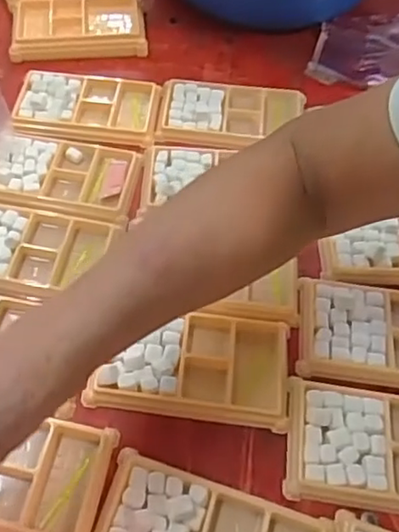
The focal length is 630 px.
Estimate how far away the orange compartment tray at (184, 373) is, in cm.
44.1
